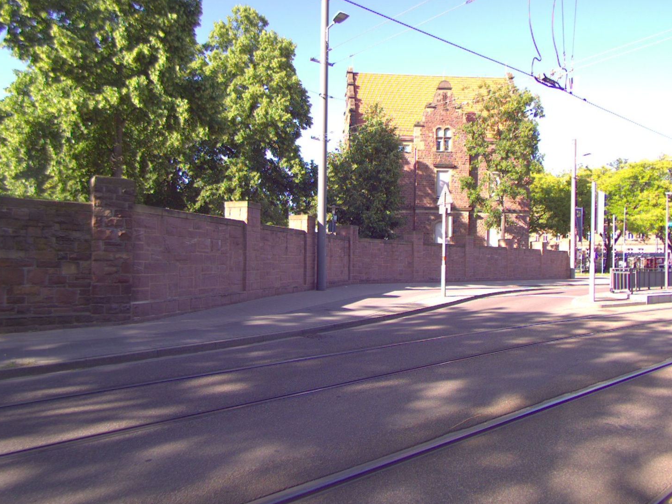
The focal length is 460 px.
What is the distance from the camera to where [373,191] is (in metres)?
26.1

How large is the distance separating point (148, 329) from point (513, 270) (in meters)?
28.3

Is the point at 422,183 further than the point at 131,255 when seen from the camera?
Yes

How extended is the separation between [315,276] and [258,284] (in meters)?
3.66

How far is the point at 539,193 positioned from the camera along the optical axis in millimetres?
61105

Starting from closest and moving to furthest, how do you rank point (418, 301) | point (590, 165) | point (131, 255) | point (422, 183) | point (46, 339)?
point (46, 339) < point (131, 255) < point (418, 301) < point (422, 183) < point (590, 165)

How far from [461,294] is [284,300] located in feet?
24.3

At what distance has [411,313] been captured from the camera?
1202cm

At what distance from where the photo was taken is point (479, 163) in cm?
4468

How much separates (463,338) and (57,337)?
7.09 metres

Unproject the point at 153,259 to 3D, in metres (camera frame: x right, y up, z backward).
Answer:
(-3.86, -0.16, -9.61)

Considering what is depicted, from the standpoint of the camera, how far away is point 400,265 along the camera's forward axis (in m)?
23.8

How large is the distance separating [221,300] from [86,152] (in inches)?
449

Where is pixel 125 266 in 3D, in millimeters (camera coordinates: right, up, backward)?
(-4165, -278, -8940)

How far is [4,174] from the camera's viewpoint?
14.5 metres

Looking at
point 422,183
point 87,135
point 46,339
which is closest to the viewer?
point 46,339

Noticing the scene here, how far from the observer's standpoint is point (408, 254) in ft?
80.1

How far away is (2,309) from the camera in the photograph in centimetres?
786

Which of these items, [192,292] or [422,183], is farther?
[422,183]

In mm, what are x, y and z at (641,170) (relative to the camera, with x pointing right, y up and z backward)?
(32246, 8232, -49155)

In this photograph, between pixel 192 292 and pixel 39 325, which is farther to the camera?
pixel 192 292

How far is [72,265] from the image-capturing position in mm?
8499

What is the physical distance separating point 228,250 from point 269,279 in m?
2.42
